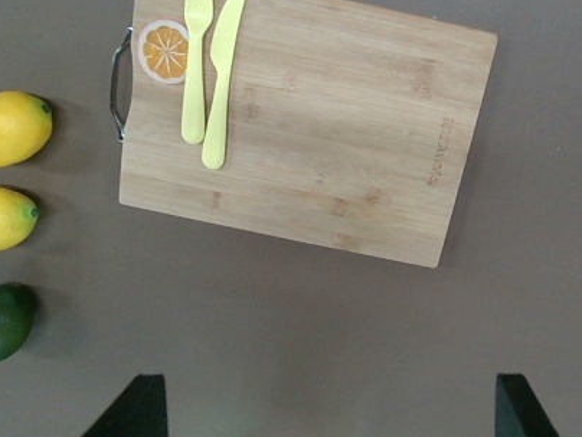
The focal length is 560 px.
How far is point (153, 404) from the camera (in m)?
0.143
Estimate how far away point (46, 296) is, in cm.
60.3
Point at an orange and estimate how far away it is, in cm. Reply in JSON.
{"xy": [163, 38], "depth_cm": 50.9}
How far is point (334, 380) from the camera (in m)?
0.625
